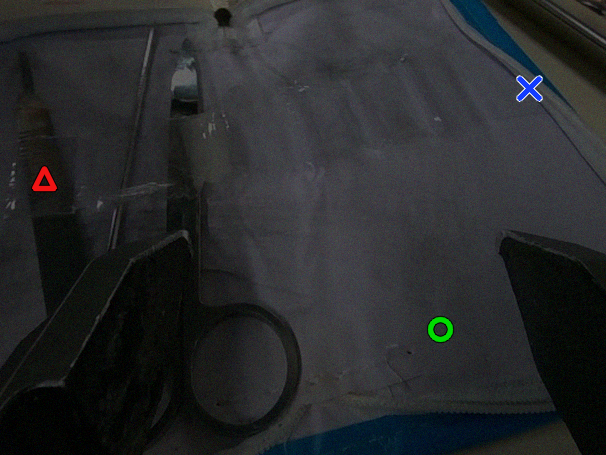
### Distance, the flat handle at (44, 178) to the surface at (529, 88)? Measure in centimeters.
14.0cm

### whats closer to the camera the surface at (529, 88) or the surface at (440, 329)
the surface at (440, 329)

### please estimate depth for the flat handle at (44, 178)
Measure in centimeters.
11.6cm

